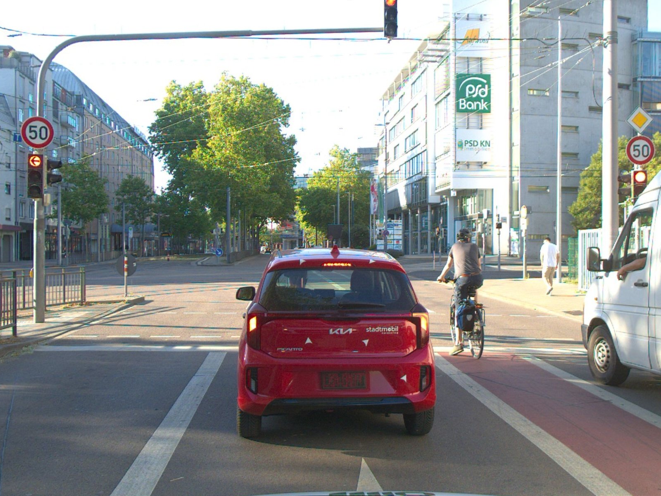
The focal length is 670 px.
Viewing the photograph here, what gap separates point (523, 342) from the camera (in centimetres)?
1104

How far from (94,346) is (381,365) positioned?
6.58 metres

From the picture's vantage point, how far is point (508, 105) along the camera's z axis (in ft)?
209

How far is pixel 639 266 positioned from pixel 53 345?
330 inches

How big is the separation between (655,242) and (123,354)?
7018 millimetres

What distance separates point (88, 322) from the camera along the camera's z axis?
1321 cm

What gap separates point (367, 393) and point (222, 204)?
196ft

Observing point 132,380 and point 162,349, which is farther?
point 162,349

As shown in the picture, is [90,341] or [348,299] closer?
[348,299]

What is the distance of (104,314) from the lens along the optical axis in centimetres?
1484

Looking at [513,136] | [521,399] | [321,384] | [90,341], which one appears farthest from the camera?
[513,136]

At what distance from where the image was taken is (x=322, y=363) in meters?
5.05

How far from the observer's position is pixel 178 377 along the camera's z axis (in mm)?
7967

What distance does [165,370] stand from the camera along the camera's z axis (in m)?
8.30

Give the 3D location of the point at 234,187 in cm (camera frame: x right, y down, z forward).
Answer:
(-907, -546, 6357)

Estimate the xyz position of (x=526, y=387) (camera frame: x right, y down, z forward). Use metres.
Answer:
(2.21, 1.51, 7.49)

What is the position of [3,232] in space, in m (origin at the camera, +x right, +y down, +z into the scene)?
(-35.56, -1.67, 73.48)

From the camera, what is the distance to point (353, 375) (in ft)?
16.5

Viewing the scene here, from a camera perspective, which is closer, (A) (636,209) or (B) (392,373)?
(B) (392,373)

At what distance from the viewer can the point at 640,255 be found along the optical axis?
7531 mm

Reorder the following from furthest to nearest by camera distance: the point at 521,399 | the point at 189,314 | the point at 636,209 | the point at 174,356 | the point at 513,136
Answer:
the point at 513,136
the point at 189,314
the point at 174,356
the point at 636,209
the point at 521,399

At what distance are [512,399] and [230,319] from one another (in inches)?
321

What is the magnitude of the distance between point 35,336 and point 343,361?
784cm
